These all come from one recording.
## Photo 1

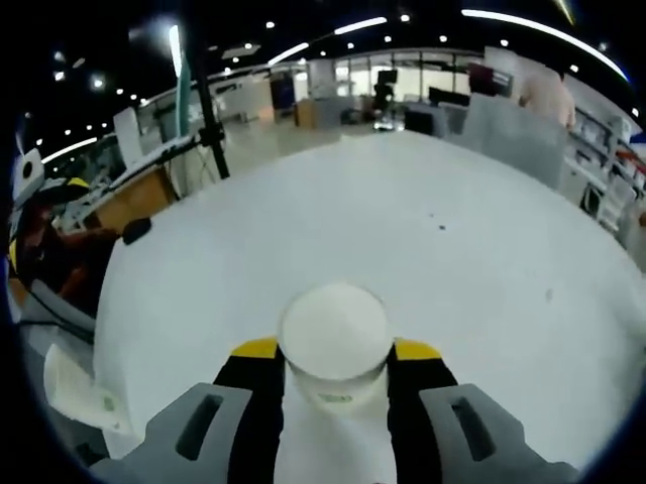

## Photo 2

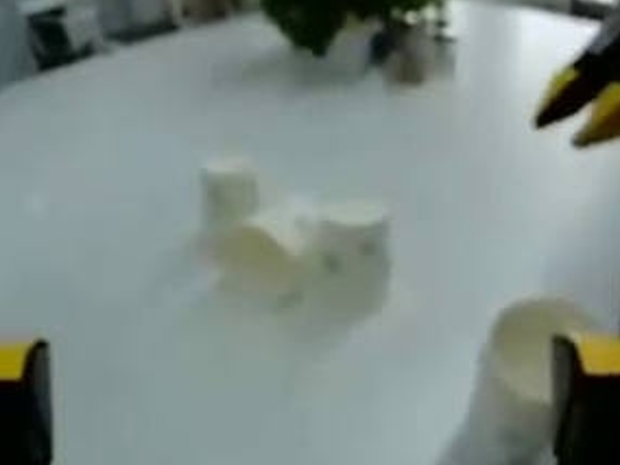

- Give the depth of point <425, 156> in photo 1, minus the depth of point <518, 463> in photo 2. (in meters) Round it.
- 0.31 m
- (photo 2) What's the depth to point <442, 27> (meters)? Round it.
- approx. 0.83 m
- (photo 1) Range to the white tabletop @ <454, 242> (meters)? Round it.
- approx. 0.27 m
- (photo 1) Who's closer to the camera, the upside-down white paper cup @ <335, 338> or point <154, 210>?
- the upside-down white paper cup @ <335, 338>
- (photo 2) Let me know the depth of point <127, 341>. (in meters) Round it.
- approx. 0.35 m
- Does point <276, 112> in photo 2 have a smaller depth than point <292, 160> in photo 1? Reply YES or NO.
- NO
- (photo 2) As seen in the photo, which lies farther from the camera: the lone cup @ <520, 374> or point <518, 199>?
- point <518, 199>
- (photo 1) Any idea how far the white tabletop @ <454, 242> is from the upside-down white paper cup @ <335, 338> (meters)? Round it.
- approx. 0.26 m
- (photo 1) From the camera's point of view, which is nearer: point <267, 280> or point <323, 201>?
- point <267, 280>
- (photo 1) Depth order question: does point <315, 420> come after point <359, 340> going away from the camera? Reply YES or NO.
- YES
